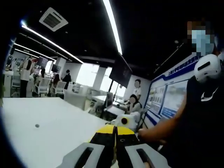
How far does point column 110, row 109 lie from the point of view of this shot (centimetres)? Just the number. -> 107.7
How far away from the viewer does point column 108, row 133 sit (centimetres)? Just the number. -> 7.6
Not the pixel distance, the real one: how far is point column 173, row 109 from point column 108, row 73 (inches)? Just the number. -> 176.4
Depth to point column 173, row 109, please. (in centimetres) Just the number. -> 139.0
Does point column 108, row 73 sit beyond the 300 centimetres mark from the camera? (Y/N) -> Y
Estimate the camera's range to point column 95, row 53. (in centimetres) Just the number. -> 373.0
